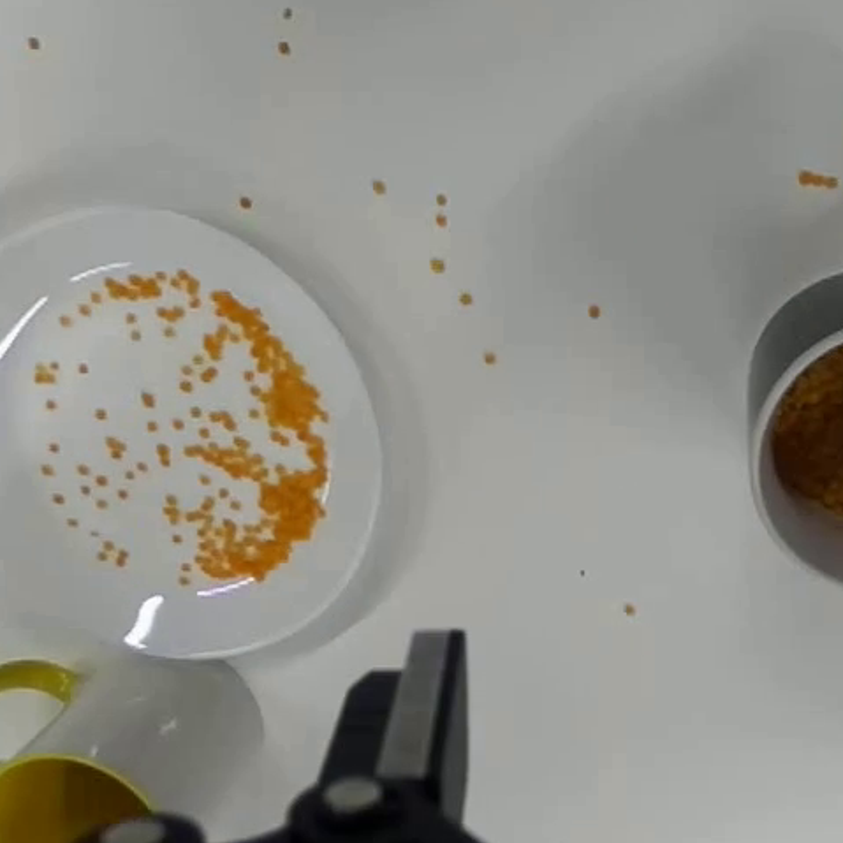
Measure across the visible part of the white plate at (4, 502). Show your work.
True span ≈ 18.6 cm
Edge pixels: (64, 211), (255, 652)
Span in the image = √((255 - 64)² + (652 - 211)²) = 481 px
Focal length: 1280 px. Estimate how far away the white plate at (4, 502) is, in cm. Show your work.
Distance from the camera = focal length · true span / span in the image = 1280 · 18.6 / 481 = 49.5 cm
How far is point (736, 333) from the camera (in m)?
0.46
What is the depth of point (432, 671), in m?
0.14
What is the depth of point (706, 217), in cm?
44.9
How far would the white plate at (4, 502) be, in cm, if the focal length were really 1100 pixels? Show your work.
Distance from the camera = focal length · true span / span in the image = 1100 · 18.6 / 481 = 42.5 cm
